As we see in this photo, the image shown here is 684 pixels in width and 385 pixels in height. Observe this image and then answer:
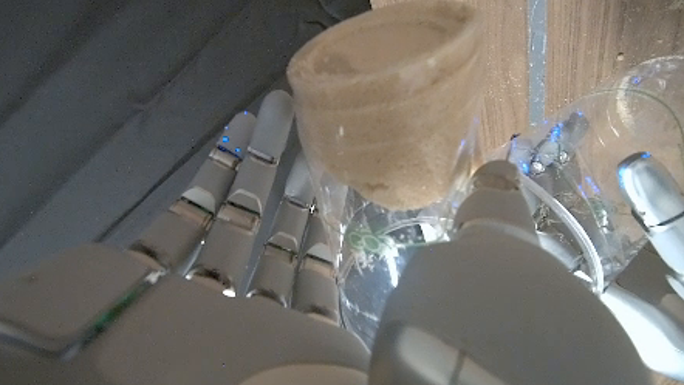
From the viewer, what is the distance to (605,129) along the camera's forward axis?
230 mm

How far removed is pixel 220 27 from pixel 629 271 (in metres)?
0.472

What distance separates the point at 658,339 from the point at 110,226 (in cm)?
57.0

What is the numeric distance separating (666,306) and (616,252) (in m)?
0.035

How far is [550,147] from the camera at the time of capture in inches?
9.50

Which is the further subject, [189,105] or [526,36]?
[189,105]

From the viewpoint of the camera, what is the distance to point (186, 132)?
18.69 inches

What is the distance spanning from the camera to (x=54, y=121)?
1.265ft

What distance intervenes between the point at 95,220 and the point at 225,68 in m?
0.267

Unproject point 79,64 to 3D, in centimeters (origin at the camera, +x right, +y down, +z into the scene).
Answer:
(-30.8, -13.9, 38.2)

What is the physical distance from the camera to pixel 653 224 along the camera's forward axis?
0.562ft

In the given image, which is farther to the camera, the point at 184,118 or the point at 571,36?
the point at 184,118

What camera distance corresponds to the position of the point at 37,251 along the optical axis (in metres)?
0.418

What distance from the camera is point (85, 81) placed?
0.390 m

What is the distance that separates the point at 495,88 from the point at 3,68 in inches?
22.75

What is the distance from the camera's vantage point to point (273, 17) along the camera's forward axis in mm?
487

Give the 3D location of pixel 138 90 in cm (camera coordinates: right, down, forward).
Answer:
(-26.2, -12.1, 42.4)

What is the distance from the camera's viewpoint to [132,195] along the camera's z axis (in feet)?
1.516

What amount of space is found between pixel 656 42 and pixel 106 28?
535 millimetres

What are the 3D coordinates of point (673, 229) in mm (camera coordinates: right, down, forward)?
(144, 16, 167)
